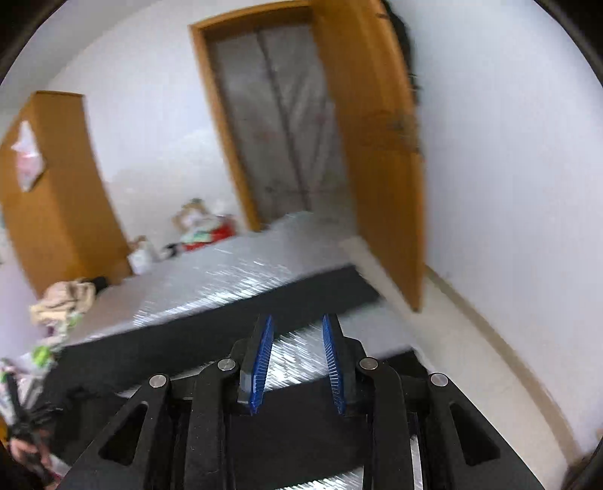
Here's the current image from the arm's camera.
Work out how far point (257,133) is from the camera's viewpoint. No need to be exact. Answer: It's roughly 1.54 m from the lens.
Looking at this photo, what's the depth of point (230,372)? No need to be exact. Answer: Estimated at 0.07 m.
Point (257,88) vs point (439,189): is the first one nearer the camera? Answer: No.
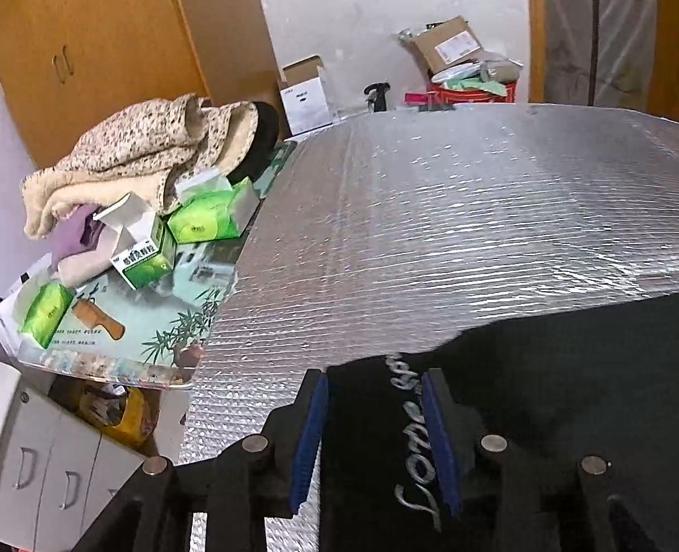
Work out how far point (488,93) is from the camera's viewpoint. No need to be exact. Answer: It's roughly 0.84 m from the lens.
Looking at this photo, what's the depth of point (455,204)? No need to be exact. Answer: Estimated at 0.24 m.
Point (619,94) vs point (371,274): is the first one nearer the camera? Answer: No.
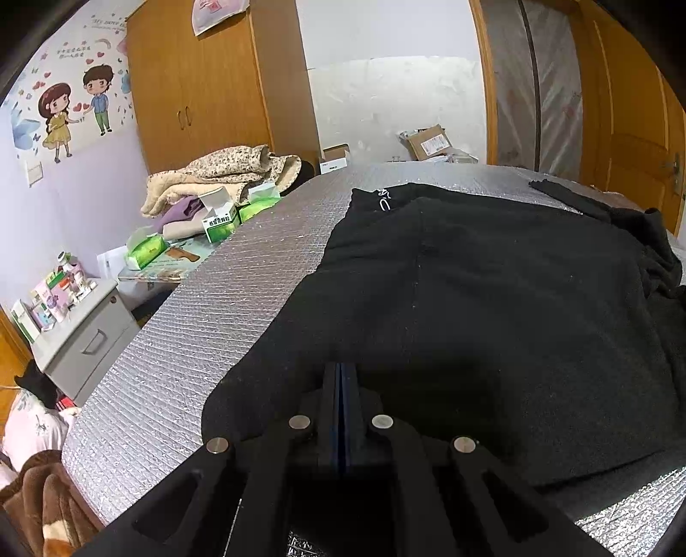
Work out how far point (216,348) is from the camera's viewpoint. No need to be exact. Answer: It's roughly 0.16 m from the lens.
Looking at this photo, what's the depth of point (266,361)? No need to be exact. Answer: Estimated at 0.12 m.
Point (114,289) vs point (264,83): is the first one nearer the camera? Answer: Yes.
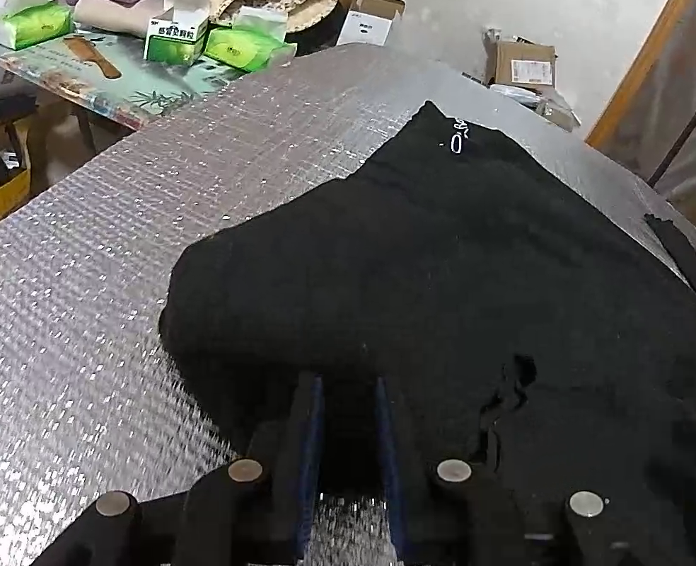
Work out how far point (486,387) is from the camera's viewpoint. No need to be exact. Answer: It's roughly 0.17 m from the lens.
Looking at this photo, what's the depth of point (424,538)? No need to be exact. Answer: Estimated at 0.06 m.
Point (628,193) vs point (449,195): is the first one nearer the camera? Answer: No.
